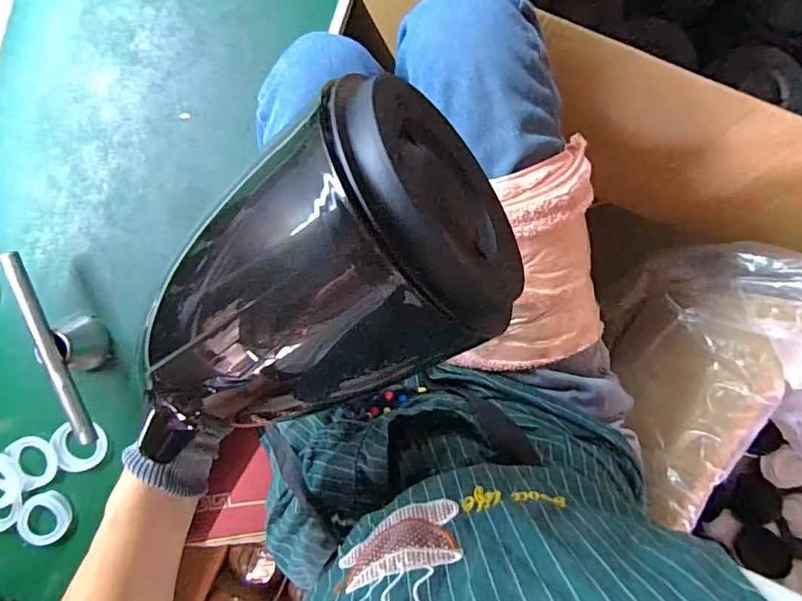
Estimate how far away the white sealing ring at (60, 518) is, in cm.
56.7
